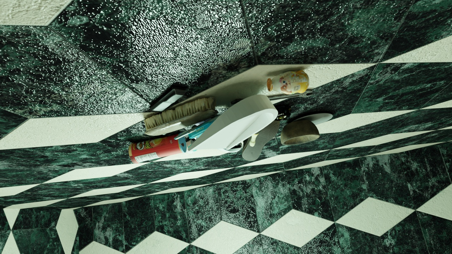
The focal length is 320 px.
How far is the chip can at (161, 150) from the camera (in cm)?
129.6
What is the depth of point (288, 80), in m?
0.851
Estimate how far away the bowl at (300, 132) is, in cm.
137.0
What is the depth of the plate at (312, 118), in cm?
136.6
